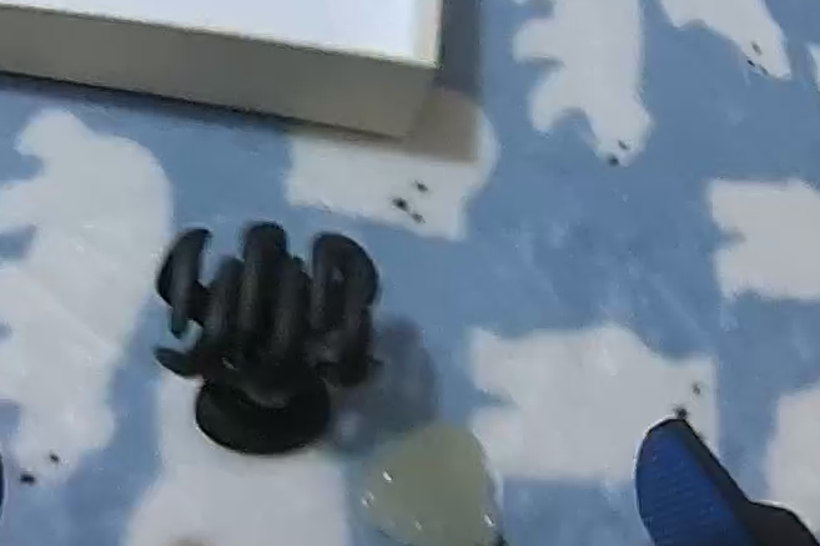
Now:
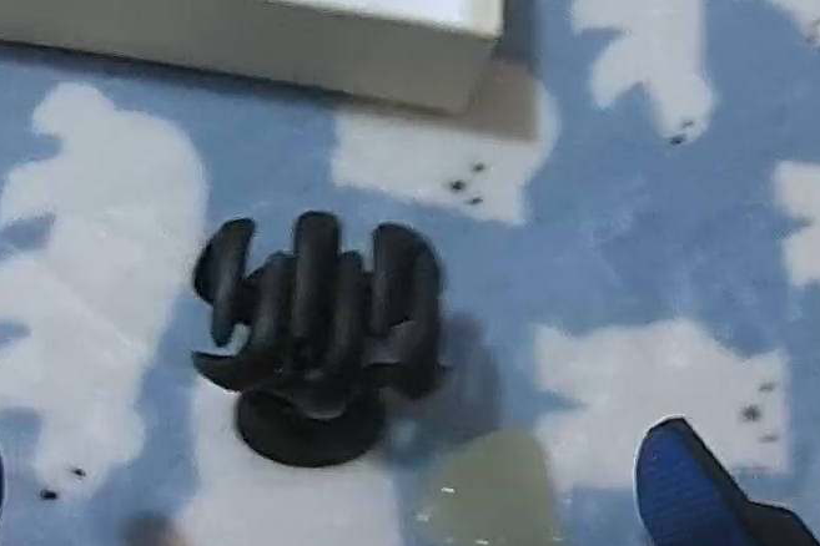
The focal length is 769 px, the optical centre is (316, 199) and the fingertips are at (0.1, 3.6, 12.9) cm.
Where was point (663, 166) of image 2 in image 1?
[598, 185]
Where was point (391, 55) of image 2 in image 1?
[341, 85]
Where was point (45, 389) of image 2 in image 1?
[27, 385]
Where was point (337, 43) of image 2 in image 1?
[292, 73]
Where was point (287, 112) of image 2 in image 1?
[247, 137]
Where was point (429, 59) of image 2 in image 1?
[376, 88]
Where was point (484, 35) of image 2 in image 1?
[425, 66]
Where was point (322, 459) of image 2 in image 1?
[274, 448]
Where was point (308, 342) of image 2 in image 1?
[255, 340]
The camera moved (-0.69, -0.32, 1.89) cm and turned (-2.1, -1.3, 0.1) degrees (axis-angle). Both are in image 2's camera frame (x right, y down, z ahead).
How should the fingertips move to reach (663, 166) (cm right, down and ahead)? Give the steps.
In image 1: (598, 185)
Lens distortion: too large to triangulate
Depth by eye ≈ 19.5 cm
Right of the camera ≈ 9.5 cm
Down from the camera ≈ -0.9 cm
From the fingertips = (right, down, depth) - fingertips = (9.5, -0.9, 19.5) - (0.1, 3.6, 12.9) = (9.4, -4.5, 6.6) cm
Between the fingers? no
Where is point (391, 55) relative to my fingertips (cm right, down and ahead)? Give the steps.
In image 1: (341, 85)
Lens distortion: small
Corrected for the turn = (341, 85) rotated by (2.1, 1.3, -0.1) degrees = (358, 56)
Parallax in x = 358 - 391 = -33 px
Pixels from centre = 358 - 316 = 42 px
Depth = (focal length · move right - pixels from centre · move ahead) / parallax = (769 · (-0.69) - 42 · 1.89) / (-33) = (-530.61 - 79.38) / (-33) = -609.99 / (-33) = 18.5 cm
Right of the camera = (x - centre x) · depth / focal length = (391 - 316) · 18.5 / 769 = 1.8 cm
Down from the camera = (y - centre y) · depth / focal length = (55 - 199) · 18.5 / 769 = -3.5 cm
From the fingertips = (right, down, depth) - fingertips = (1.8, -3.5, 18.5) - (0.1, 3.6, 12.9) = (1.7, -7.1, 5.6) cm
Between the fingers? no
